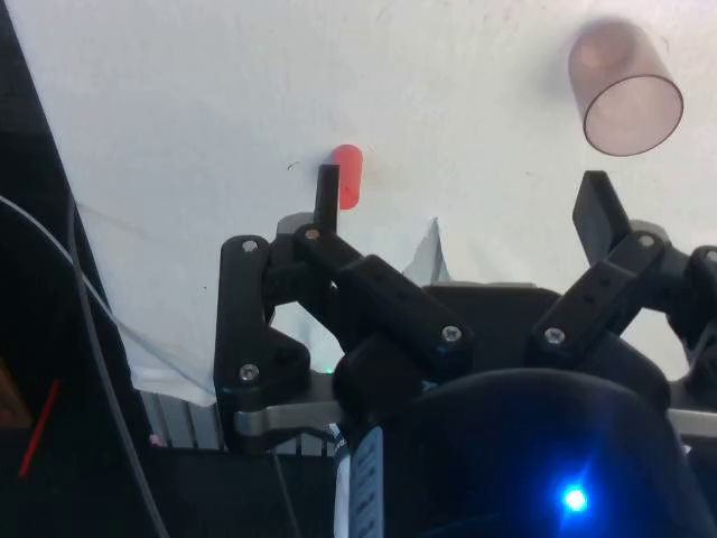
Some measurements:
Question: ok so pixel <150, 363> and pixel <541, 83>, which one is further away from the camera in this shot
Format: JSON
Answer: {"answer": "pixel <150, 363>"}

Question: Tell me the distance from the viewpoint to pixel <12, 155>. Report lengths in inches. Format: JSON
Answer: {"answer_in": 39.7}

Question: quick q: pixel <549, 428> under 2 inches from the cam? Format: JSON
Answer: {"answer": false}

